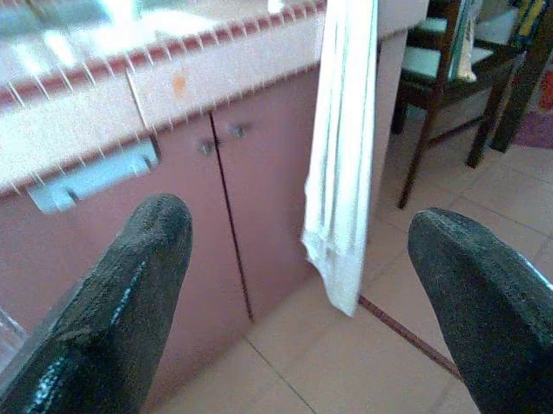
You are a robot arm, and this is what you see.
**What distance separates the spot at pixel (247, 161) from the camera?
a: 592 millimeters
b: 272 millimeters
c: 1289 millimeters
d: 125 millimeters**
a

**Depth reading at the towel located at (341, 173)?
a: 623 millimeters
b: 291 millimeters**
a

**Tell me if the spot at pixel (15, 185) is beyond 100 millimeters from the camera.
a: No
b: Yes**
b

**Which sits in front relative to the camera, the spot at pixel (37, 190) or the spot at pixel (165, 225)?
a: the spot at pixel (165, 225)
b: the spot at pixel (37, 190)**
a

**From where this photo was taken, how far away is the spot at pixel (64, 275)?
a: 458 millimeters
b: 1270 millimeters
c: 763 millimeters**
a

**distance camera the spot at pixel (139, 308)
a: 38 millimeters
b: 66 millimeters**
b

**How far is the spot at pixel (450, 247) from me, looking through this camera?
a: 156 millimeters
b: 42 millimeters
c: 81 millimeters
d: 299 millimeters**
c

